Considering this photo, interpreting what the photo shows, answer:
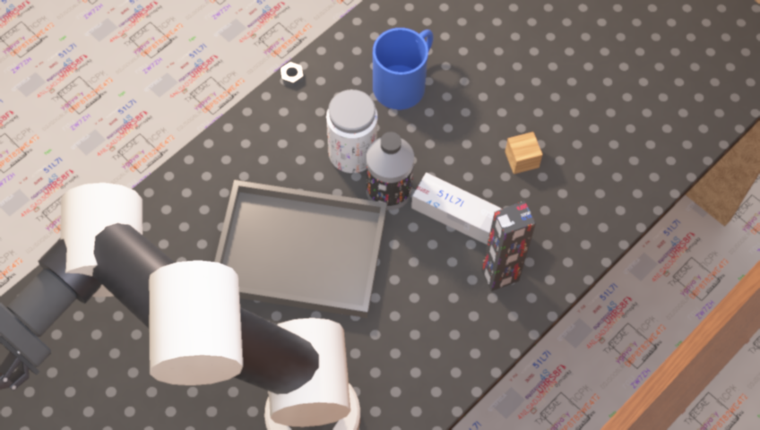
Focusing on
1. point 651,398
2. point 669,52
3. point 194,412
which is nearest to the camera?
point 651,398

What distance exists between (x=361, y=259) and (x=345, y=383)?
1.120 feet

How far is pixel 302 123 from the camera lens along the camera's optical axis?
1956 millimetres

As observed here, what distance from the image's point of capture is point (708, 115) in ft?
6.47

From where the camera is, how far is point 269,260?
6.065 ft

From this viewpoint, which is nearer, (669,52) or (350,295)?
(350,295)

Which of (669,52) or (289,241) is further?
(669,52)

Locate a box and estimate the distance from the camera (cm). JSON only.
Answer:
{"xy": [454, 207], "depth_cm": 184.7}

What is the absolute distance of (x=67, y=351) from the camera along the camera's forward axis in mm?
1785

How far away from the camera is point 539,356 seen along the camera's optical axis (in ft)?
8.14

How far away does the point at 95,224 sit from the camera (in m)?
1.49

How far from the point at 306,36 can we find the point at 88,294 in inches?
55.69

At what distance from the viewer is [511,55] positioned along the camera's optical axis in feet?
6.62

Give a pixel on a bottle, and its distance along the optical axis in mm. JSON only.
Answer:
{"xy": [390, 170], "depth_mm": 1790}

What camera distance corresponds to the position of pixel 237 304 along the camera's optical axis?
138.4 centimetres

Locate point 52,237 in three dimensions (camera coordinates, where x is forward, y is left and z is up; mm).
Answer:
(2582, 683, -48)

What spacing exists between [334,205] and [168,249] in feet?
0.84

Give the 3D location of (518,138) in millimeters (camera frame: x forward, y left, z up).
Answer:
(1901, -212, 118)

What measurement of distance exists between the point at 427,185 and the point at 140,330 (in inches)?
18.63
